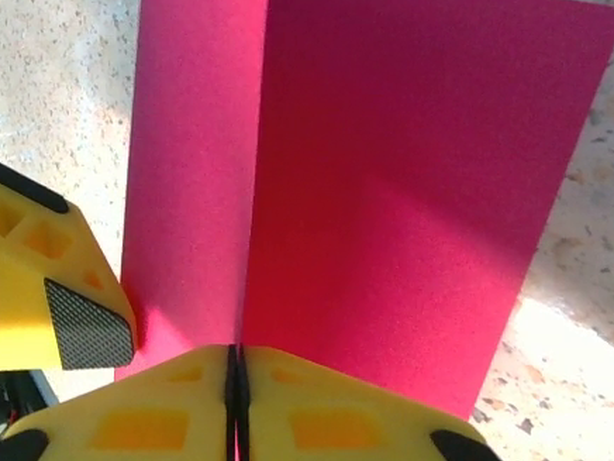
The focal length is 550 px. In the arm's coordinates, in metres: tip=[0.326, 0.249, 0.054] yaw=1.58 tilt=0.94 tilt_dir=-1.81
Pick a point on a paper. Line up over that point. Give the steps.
Paper: pixel (356, 133)
Spot straight below the gripper: (407, 290)
Offset right in the picture ≈ 0.011 m, after correcting for the viewing angle (in raw pixels, the point is left of the landing spot)
Offset up in the picture ≈ 0.041 m
Picture right, in the arm's axes = (cos(yaw), sin(yaw)) = (cos(1.58), sin(1.58)) = (-0.009, 1.000)
Picture up, in the arm's axes = (-sin(yaw), cos(yaw)) = (-1.000, -0.009)
Move = offset right × picture right + offset up × picture up = 0.011 × (-0.009, 1.000) + 0.041 × (-1.000, -0.009) = (-0.041, 0.011) m
Goal = tip + move = (0.326, 0.249) + (-0.041, 0.011) = (0.285, 0.260) m
Distance to move = √((-0.041)² + 0.011²) = 0.042 m
Lined up before moving (within 0.02 m)? 0.042 ≥ 0.02, so no
